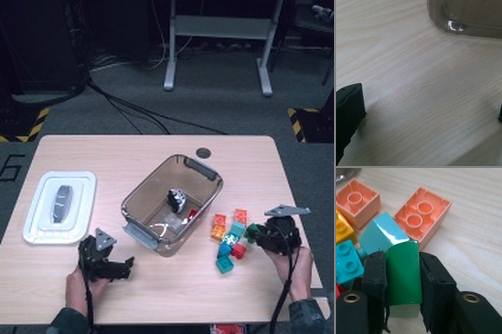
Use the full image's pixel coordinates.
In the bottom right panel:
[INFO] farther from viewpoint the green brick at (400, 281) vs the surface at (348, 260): surface at (348, 260)
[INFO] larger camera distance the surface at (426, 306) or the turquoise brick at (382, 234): turquoise brick at (382, 234)
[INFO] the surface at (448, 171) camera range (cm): 22
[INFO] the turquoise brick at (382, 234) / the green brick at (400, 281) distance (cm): 6
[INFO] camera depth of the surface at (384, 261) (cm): 10
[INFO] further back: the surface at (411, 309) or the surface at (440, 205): surface at (440, 205)
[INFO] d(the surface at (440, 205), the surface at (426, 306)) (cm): 11
